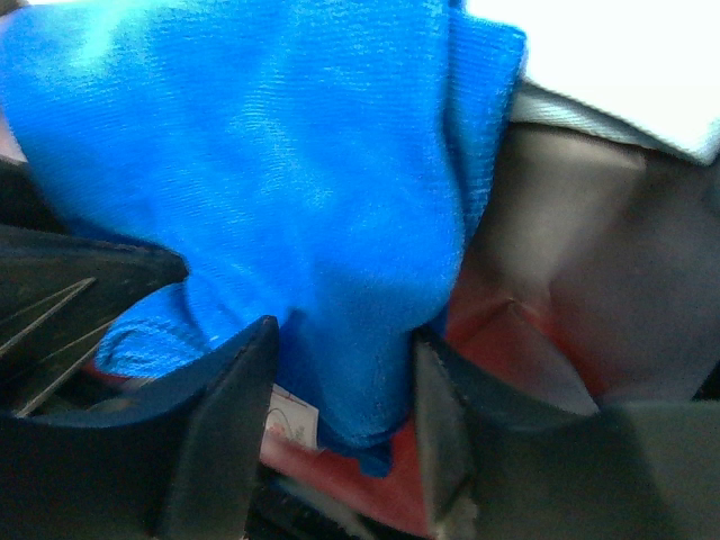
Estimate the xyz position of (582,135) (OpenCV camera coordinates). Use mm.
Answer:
(77, -49, 152)

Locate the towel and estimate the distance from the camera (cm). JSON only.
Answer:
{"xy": [259, 169], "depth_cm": 12.6}

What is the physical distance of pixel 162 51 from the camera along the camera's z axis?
12.0cm

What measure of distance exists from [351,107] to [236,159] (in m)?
0.038

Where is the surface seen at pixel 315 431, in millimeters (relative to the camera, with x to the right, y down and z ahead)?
(-14, 50, 141)

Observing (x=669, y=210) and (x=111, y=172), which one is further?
(x=111, y=172)

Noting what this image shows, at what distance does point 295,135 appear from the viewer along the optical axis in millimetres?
120

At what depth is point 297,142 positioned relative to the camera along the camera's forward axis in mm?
121

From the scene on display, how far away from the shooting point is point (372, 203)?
0.387ft

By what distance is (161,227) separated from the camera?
14.7cm

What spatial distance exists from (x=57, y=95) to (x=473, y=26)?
11.9 centimetres

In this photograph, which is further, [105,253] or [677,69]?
[105,253]

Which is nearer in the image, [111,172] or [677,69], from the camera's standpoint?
[677,69]

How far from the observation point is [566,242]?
6.54 inches

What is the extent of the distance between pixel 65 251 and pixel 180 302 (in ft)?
0.126

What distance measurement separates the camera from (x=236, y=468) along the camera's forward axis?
10.5 cm

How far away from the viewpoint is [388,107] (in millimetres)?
109

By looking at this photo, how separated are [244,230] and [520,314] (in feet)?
0.361
